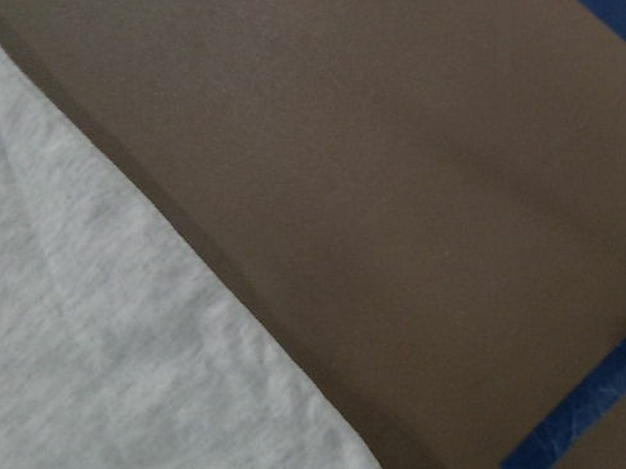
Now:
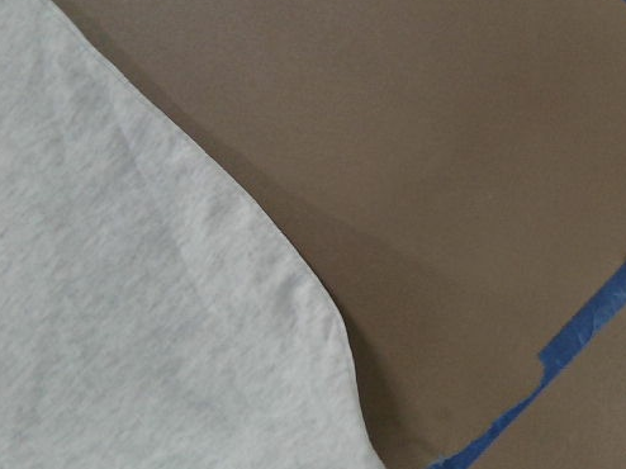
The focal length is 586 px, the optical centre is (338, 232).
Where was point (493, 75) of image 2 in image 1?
[456, 108]
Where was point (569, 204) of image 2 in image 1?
[544, 269]
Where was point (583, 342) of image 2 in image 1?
[559, 451]
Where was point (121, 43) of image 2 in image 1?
[22, 46]
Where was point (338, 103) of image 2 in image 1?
[269, 129]
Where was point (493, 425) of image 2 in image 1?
out of view
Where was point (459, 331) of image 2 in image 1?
[399, 424]
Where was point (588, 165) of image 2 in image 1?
[569, 222]
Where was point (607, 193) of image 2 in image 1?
[592, 258]
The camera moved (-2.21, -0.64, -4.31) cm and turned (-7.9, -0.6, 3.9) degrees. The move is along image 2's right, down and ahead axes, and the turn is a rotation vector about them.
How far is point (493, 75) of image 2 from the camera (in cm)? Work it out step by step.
Match in image 1: (456, 108)
Lens distortion: small
Without the rotation = (456, 108) rotated by (7.9, 0.6, -3.9) degrees = (455, 12)
Disparity in y = 12 - 75 = -63 px
Pixels from centre = 12 - 232 = -220 px
Depth = (focal length * move down - pixels from centre * move ahead) / disparity = (586 * (-0.64) - (-220) * (-4.31)) / (-63) = (-375.04 - 948.2) / (-63) = -1323.24 / (-63) = 21.0 cm
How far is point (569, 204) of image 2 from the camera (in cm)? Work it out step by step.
Match in image 1: (544, 269)
Lens distortion: small
Without the rotation = (544, 269) rotated by (7.9, 0.6, -3.9) degrees = (551, 174)
Disparity in y = 174 - 204 = -30 px
Pixels from centre = 174 - 232 = -58 px
Depth = (focal length * move down - pixels from centre * move ahead) / disparity = (586 * (-0.64) - (-58) * (-4.31)) / (-30) = (-375.04 - 249.98) / (-30) = -625.02 / (-30) = 20.8 cm
